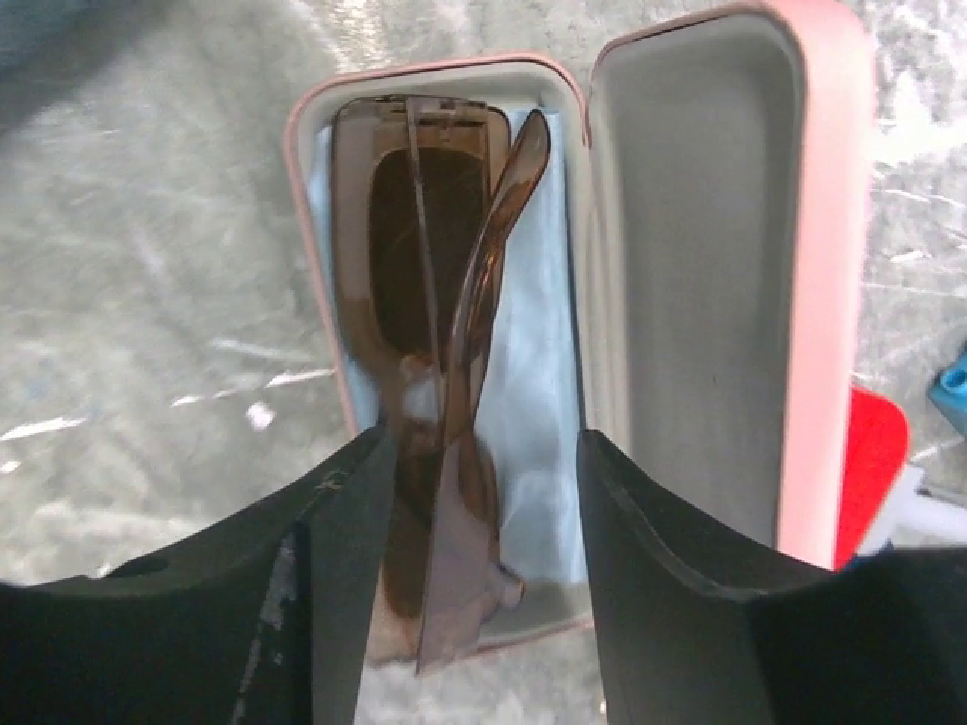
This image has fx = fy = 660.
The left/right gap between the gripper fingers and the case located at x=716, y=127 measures four centimetres to the right.
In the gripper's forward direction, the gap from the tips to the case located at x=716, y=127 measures three centimetres.
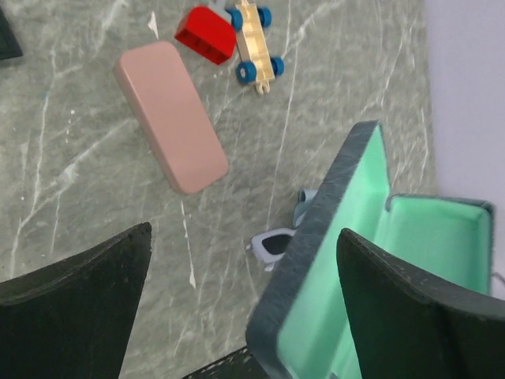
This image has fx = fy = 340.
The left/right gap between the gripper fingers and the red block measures six centimetres to the left.
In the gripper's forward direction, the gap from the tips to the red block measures thirty centimetres.
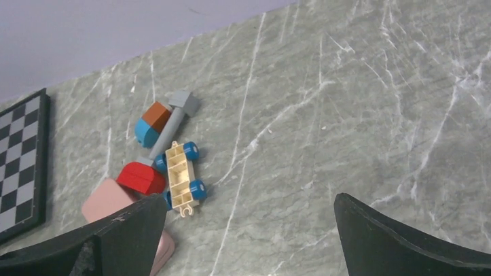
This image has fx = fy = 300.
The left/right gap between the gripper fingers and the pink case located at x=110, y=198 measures twenty-one centimetres to the left.
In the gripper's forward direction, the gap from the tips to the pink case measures fifteen centimetres.
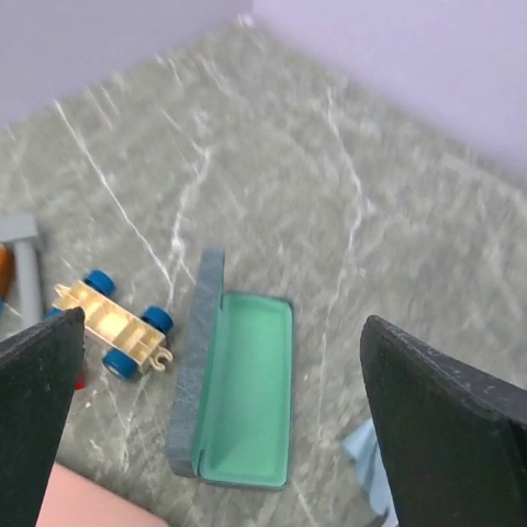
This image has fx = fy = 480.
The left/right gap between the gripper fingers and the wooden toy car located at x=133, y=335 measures eight centimetres to the left.
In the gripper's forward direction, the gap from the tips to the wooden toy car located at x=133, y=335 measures twelve centimetres.
